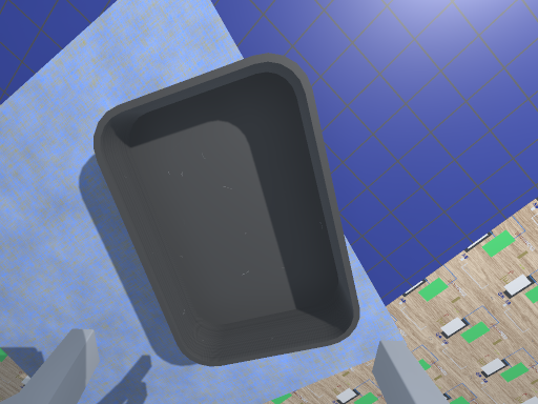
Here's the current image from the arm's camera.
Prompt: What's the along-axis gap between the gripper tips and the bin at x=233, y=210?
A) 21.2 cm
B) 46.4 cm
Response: A) 21.2 cm

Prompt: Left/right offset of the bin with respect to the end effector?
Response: left 0.5 cm

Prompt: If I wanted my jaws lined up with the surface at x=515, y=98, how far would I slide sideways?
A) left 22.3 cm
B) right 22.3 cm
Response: B) right 22.3 cm

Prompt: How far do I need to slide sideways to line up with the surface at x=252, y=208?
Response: right 1.3 cm

